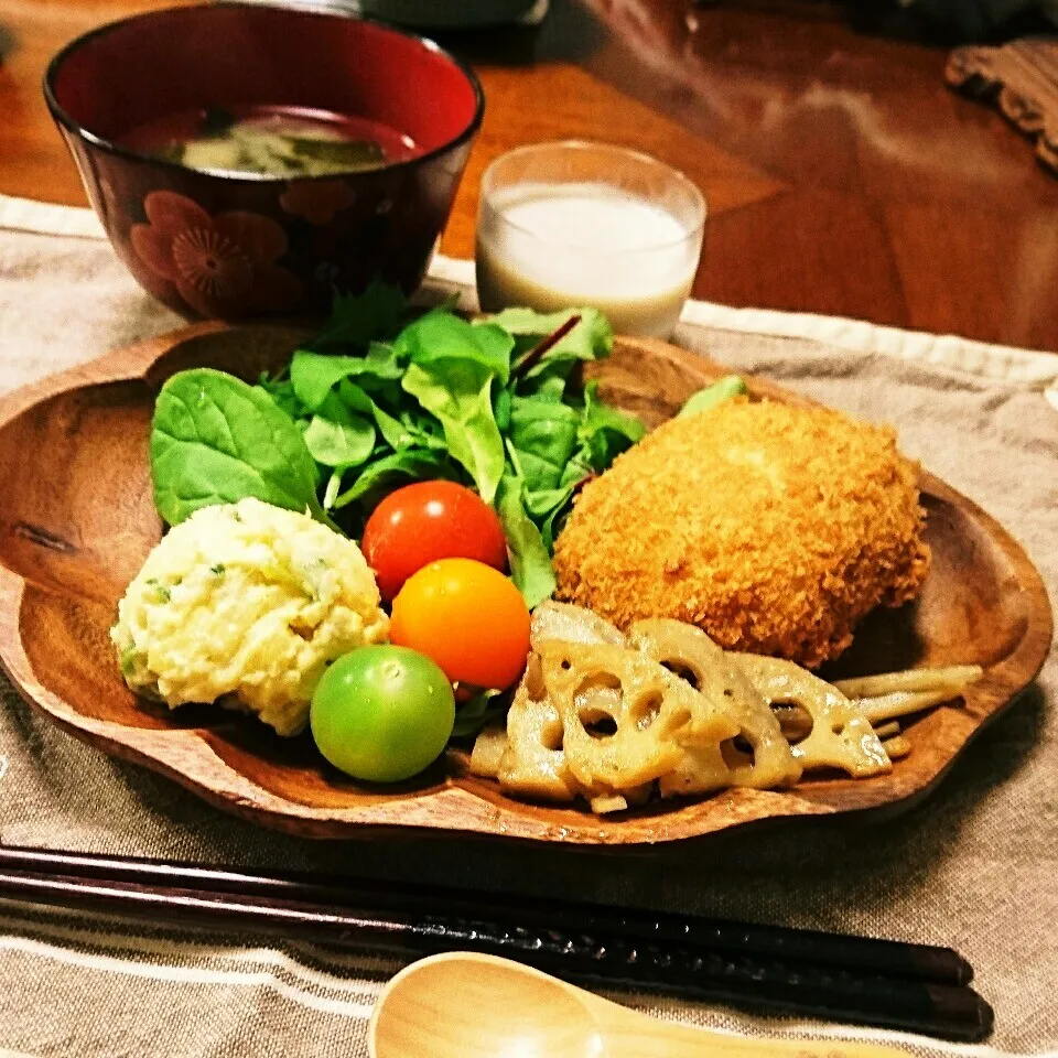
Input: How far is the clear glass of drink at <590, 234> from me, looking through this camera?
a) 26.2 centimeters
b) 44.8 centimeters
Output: b
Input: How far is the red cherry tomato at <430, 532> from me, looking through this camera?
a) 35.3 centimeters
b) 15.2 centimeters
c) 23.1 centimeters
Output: a
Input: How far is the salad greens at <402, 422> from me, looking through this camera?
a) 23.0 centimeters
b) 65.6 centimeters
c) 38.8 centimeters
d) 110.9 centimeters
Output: c
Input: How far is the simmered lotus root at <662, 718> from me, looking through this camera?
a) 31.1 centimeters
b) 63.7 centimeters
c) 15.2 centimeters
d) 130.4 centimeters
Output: a
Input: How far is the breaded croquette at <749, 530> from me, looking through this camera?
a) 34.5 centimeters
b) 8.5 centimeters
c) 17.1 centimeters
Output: a
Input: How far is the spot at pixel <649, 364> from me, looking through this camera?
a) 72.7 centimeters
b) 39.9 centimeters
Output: b
